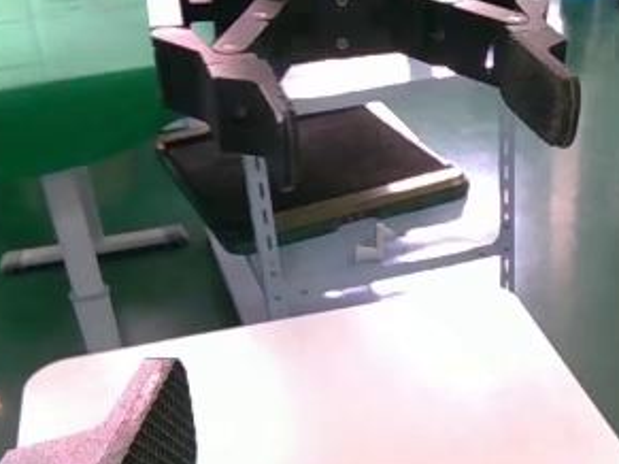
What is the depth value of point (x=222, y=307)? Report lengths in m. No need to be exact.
2.42 m

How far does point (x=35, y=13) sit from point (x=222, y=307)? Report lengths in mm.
944 mm

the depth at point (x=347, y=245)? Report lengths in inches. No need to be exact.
72 in

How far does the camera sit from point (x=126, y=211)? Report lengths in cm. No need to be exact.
293 cm

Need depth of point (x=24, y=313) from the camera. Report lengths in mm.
2505 mm

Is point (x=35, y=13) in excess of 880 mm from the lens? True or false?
True

